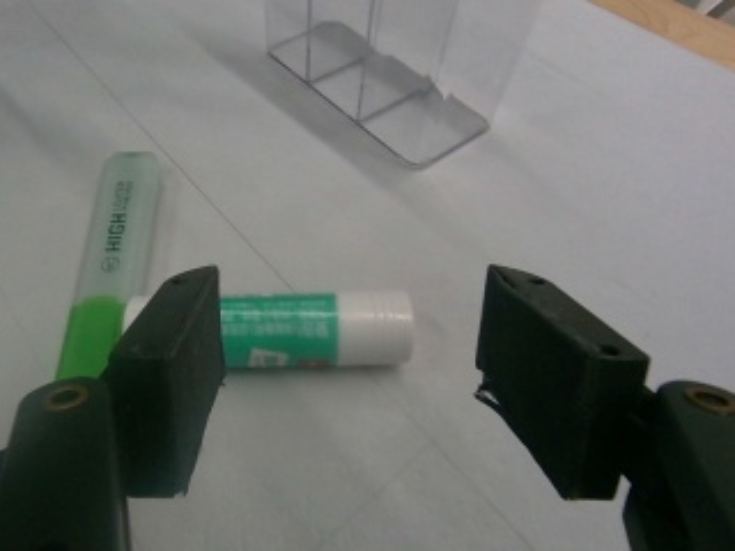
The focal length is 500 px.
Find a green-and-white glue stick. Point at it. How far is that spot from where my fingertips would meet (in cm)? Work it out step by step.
Where the fingertips would meet: at (346, 303), depth ≈ 11.2 cm
Green-and-white glue stick: at (315, 329), depth ≈ 16.4 cm
Forward = object depth - fingertip depth = 16.4 - 11.2 = 5.2 cm
Right of the fingertips ≈ -0.6 cm
Down from the fingertips ≈ 1.1 cm
Straight-line distance = √(forward² + right² + down²) = √(5.2² + (-0.6)² + 1.1²) = 5.3 cm
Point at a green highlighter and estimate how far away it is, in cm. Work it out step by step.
Pixel: (106, 269)
Opposite edges: (80, 260), (148, 275)
Apparent span = √((148 - 80)² + (275 - 260)²) = 70 px
Physical span ≈ 2.6 cm
Distance = focal length · physical span / apparent span = 500 · 2.6 / 70 = 18.6 cm
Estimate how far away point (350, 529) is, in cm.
15.2
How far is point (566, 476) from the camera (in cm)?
7.3
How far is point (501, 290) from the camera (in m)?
0.090
